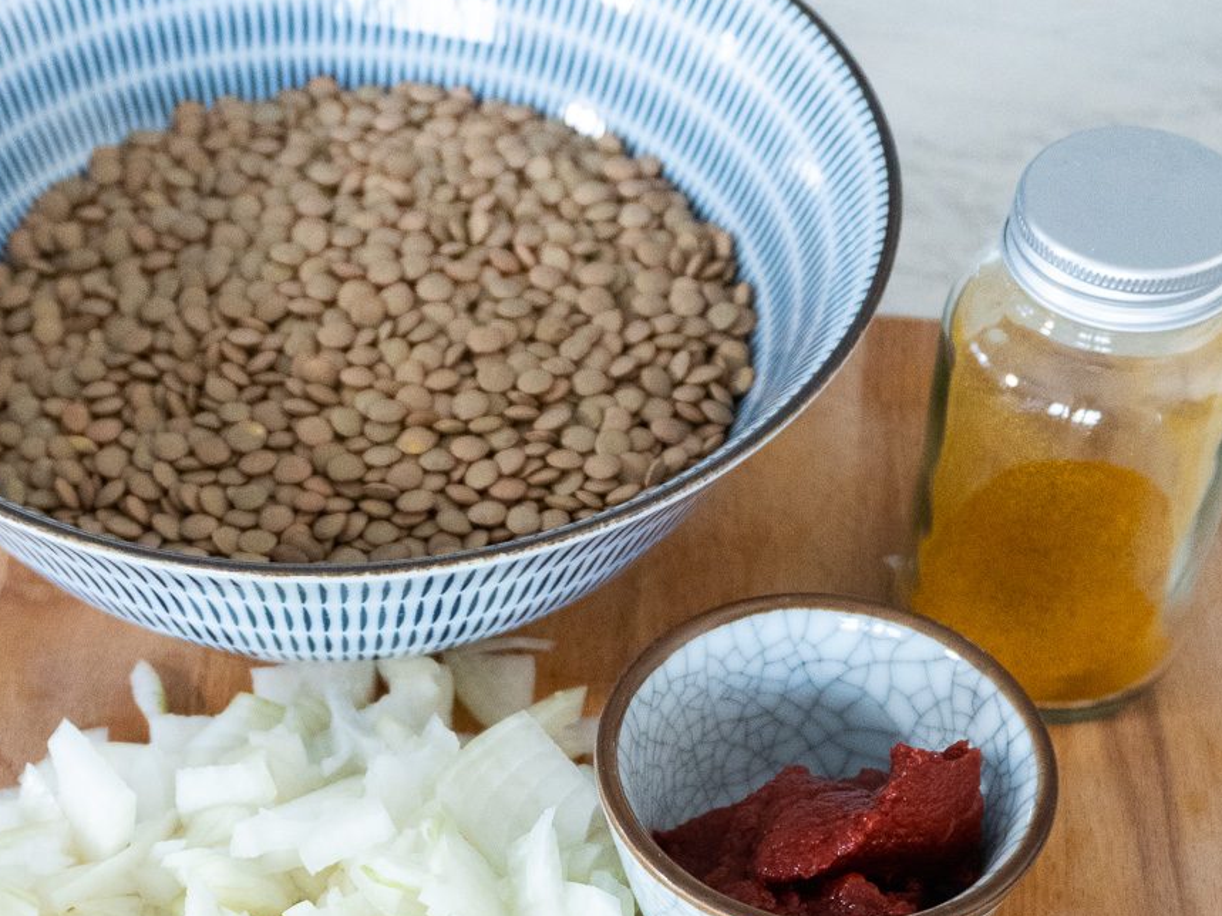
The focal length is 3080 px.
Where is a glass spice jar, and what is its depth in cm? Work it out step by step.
Pixel: (1090, 416)
Edges: (1030, 694), (1150, 132)
Apparent span = √((1150 − 1030)² + (694 − 132)²) = 575 px
Real span ≈ 9.9 cm
Depth = focal length × real span ÷ apparent span = 3080 × 9.9 ÷ 575 = 53.0 cm
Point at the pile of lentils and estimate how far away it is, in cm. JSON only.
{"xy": [353, 329], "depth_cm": 58.4}
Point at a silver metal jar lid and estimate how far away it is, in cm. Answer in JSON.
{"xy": [1131, 229], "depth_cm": 50.3}
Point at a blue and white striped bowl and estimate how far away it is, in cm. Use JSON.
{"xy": [261, 26], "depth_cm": 62.5}
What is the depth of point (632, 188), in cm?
60.4
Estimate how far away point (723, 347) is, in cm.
57.8
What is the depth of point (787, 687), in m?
0.538
